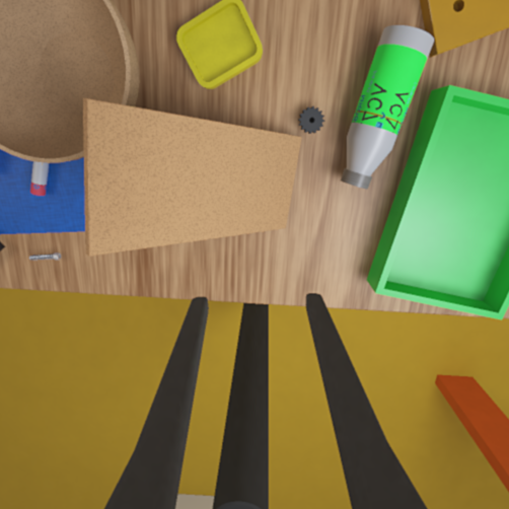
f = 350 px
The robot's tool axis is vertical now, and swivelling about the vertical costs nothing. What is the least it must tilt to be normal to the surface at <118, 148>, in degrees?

49

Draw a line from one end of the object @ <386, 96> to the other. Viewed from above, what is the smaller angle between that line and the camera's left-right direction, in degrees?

75

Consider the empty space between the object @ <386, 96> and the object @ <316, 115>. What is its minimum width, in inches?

1.0

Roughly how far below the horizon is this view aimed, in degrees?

72

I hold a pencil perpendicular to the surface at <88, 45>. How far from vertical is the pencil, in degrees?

1

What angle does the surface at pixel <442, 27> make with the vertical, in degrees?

90

